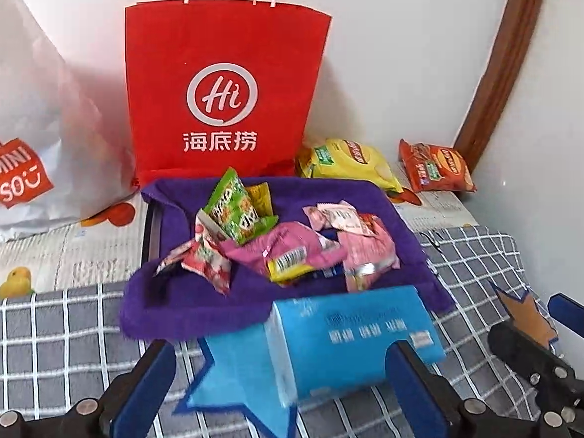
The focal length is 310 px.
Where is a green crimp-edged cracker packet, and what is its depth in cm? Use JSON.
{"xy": [229, 206], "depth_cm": 32.1}
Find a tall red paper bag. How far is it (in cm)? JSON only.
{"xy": [220, 75], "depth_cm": 30.1}
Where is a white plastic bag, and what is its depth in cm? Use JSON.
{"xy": [30, 152], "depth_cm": 24.3}
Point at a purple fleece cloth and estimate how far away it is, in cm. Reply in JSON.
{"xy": [182, 296], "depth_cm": 31.2}
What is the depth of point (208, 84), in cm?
30.6
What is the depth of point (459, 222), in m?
0.51
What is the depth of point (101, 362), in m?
0.25
